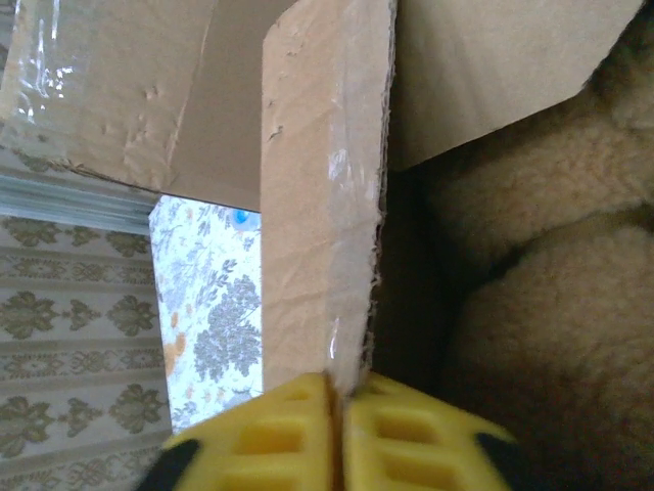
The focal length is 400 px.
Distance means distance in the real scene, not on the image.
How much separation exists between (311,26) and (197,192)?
0.131 meters

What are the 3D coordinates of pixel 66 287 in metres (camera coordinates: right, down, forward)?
(-0.393, 0.062, 0.588)

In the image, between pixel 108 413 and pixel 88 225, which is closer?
pixel 108 413

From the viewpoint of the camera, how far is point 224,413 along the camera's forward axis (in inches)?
2.84

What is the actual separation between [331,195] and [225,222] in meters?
0.406

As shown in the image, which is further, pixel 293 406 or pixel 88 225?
pixel 88 225

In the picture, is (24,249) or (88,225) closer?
(24,249)

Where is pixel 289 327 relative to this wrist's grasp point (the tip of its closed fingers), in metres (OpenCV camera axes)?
(-0.013, -0.012, 0.017)

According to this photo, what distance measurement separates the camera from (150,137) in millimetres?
202

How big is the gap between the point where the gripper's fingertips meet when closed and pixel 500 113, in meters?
0.081

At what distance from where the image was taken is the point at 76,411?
20.42 inches

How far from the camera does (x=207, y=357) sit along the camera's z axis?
1.560 feet

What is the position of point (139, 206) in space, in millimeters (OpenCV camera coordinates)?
(-341, -71, 708)

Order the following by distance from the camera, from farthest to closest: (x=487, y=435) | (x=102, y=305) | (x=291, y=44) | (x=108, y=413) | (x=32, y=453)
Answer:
(x=102, y=305) → (x=108, y=413) → (x=32, y=453) → (x=291, y=44) → (x=487, y=435)

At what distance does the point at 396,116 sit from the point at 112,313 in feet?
2.047

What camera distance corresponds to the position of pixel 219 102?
0.709ft

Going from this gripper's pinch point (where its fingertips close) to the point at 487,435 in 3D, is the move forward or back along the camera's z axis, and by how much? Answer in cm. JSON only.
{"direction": "back", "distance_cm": 3.1}

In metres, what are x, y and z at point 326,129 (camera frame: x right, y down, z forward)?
(-0.001, -0.032, 0.111)

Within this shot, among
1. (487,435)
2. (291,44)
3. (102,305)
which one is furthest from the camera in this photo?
(102,305)

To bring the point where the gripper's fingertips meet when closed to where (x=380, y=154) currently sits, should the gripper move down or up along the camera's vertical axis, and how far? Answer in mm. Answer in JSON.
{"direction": "up", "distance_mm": 54}

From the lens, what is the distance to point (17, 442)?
466 millimetres

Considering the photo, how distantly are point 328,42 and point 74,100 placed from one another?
0.134 m

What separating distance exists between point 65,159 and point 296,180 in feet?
0.446

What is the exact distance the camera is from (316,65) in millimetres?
120

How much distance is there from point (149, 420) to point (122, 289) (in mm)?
210

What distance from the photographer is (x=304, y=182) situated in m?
0.115

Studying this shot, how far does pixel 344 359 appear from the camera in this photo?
81 millimetres
